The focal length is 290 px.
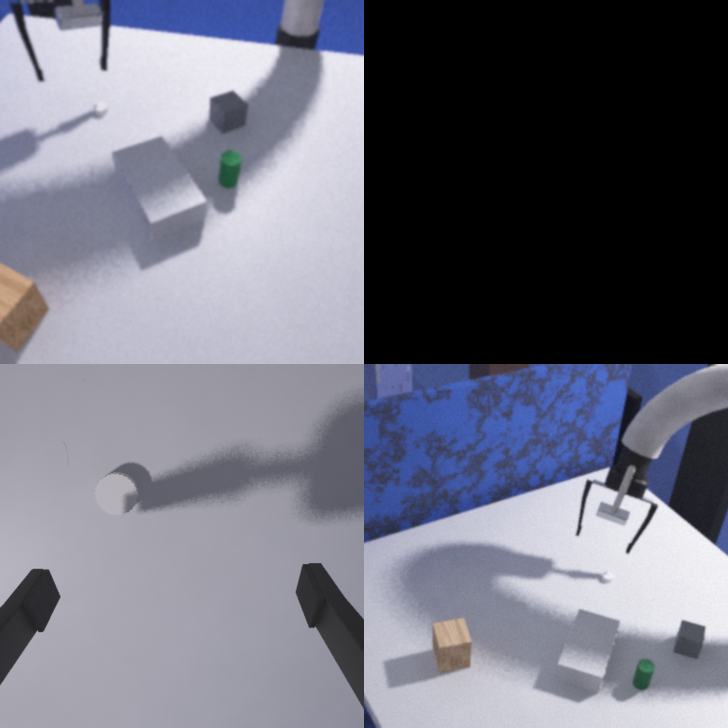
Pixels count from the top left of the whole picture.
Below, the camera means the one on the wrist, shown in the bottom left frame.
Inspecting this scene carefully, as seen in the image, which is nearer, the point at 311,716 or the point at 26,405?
the point at 26,405

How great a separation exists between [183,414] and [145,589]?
4.39 inches

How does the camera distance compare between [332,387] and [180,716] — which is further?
[180,716]

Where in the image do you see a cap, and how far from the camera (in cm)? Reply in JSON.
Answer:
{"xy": [116, 493], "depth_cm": 16.4}

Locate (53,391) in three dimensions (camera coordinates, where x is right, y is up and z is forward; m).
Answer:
(-0.067, 0.080, 0.155)

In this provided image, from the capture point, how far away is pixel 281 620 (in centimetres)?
21.9

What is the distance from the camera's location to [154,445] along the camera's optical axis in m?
0.169

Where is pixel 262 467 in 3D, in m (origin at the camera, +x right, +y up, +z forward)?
(0.049, 0.048, 0.180)

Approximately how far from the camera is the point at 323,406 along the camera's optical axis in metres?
0.172

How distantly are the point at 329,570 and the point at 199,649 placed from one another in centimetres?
11.2

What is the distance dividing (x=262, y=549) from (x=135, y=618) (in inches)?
3.93

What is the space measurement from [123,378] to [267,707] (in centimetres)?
26.4

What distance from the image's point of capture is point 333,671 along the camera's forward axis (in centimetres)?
24.2

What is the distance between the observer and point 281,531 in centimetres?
19.5

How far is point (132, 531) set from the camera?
0.603ft

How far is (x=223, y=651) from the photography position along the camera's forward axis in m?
0.222

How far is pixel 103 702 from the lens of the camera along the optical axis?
8.85 inches
